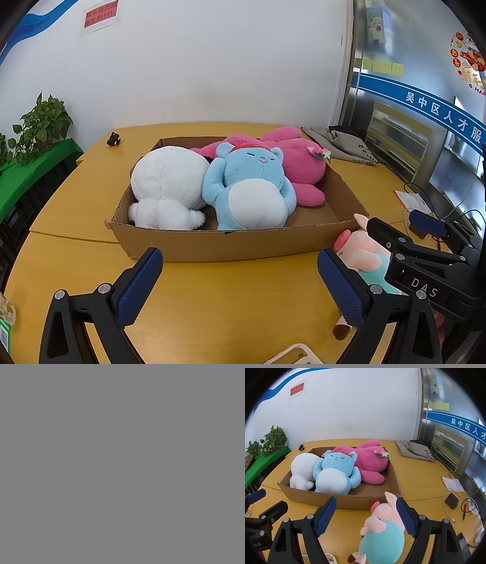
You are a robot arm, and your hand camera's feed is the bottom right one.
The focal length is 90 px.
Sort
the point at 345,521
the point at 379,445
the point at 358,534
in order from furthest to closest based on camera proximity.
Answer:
the point at 379,445
the point at 345,521
the point at 358,534

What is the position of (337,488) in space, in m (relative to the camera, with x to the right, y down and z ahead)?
(-0.085, 0.051, 0.267)

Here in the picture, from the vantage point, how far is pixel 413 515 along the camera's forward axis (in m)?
0.071

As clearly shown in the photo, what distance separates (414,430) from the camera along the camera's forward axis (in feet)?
2.832

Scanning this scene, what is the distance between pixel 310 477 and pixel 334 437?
75.6 centimetres

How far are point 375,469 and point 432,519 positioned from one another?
305 mm

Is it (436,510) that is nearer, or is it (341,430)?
(436,510)

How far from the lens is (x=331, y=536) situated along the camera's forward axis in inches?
7.94

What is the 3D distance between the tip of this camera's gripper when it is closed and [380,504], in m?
0.099

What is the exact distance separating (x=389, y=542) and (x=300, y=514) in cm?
29.9

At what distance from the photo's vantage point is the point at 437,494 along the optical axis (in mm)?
324

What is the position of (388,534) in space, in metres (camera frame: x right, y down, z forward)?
(0.044, 0.118, 0.142)

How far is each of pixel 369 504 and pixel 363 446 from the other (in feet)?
0.998

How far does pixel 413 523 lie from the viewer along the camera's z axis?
63mm

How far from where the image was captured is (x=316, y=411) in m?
0.730

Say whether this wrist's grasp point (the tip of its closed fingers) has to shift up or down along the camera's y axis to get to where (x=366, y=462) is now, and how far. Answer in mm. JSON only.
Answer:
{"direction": "up", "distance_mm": 76}

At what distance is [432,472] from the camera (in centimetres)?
47.1

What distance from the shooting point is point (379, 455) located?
0.353m

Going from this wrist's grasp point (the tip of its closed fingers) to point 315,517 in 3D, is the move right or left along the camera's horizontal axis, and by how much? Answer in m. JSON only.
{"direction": "left", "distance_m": 0.047}

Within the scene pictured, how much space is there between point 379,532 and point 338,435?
3.212 feet

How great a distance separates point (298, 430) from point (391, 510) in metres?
1.245

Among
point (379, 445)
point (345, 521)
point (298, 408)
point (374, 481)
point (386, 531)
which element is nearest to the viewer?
point (386, 531)

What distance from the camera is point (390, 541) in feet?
0.419

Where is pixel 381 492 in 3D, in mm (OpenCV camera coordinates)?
(60, 77, 343)

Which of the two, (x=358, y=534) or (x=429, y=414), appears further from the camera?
(x=429, y=414)

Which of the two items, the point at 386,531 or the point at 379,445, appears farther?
the point at 379,445

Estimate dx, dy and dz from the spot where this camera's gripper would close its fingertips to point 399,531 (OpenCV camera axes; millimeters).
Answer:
(66, 83, 19)
